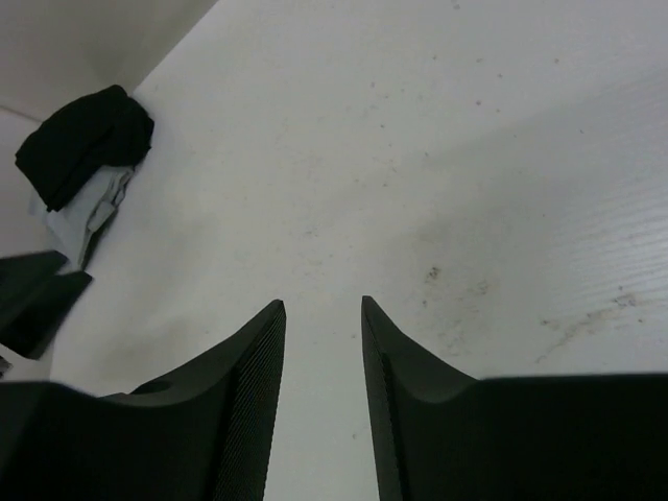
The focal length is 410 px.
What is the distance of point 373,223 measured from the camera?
28.8cm

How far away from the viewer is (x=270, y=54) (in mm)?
421

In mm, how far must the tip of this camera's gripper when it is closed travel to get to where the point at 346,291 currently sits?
144

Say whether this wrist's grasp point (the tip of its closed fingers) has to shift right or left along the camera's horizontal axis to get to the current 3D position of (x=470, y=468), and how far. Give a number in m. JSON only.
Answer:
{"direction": "right", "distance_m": 0.019}

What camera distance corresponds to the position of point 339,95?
0.338 m

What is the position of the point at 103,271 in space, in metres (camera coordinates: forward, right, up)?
(0.610, -0.348, -0.026)

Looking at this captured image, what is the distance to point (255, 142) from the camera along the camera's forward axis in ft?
1.336

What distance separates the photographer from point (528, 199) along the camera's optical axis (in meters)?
0.221

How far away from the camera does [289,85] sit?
0.389 meters

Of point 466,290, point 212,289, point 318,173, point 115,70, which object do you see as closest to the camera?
point 466,290

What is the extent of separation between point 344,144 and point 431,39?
96 millimetres

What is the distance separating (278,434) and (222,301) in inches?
5.46

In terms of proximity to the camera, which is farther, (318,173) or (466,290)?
(318,173)

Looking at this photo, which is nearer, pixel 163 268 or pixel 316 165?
pixel 316 165

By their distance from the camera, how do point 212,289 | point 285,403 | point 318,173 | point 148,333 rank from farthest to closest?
point 148,333, point 212,289, point 318,173, point 285,403

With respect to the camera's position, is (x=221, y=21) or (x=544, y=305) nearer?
(x=544, y=305)

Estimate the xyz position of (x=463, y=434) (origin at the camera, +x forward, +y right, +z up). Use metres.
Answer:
(0.043, 0.013, -0.019)

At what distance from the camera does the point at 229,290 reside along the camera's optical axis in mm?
386

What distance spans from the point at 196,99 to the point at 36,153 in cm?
29.2

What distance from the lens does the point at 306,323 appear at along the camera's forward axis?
312mm

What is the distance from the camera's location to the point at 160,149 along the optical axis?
0.560 m

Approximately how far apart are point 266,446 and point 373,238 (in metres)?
0.189

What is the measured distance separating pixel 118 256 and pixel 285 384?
15.64 inches

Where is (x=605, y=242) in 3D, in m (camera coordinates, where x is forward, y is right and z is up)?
(0.193, 0.128, 0.005)

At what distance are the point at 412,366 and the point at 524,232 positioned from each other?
162 millimetres

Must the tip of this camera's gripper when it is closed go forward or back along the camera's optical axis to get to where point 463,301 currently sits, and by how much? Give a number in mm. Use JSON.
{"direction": "forward", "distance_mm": 84}

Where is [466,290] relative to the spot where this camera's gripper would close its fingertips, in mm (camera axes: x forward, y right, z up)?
(85, 79, -2)
